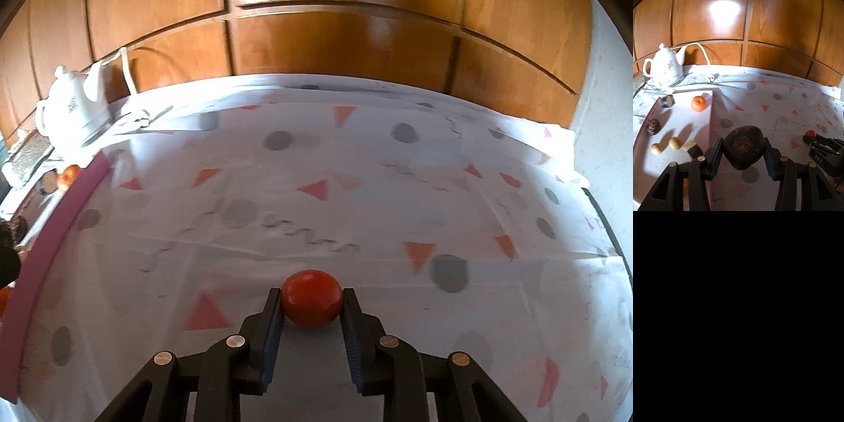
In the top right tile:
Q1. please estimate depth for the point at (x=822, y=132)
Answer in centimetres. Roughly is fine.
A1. about 22 cm

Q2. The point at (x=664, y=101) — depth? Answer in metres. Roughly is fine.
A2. about 0.22 m

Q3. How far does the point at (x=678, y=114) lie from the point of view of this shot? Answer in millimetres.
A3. about 229 mm

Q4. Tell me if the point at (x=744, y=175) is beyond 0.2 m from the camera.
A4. no

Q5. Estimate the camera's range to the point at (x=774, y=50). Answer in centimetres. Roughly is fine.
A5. about 41 cm

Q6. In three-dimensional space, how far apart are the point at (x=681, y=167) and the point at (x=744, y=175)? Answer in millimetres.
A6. about 115 mm

